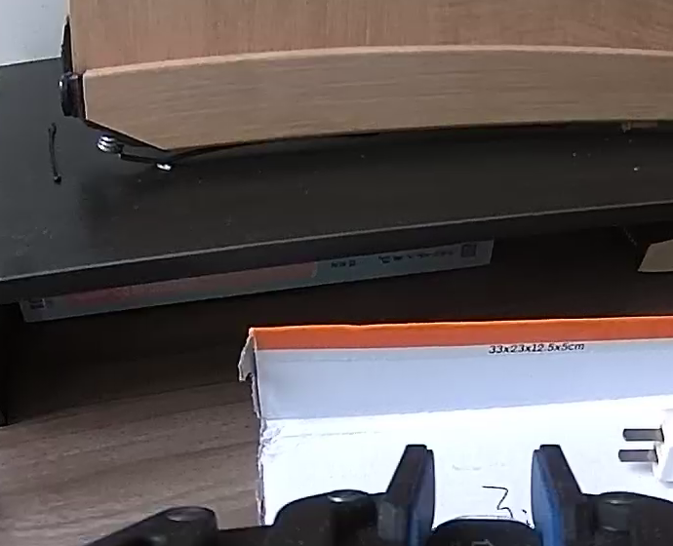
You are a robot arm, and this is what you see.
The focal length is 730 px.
sensor-to-surface at (661, 233) distance - 34.7cm
lens-to-surface at (296, 88) distance - 29.2cm
distance to the surface at (546, 117) minus distance to the surface at (26, 195) - 4.2cm
